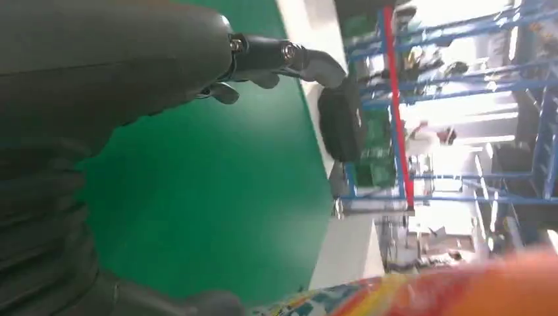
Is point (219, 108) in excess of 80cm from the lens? Nope.
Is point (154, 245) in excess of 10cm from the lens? Yep.
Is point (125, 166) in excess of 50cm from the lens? Nope.
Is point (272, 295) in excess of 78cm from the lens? Nope.
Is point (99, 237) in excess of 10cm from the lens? Yep.
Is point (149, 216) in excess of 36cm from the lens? Nope.
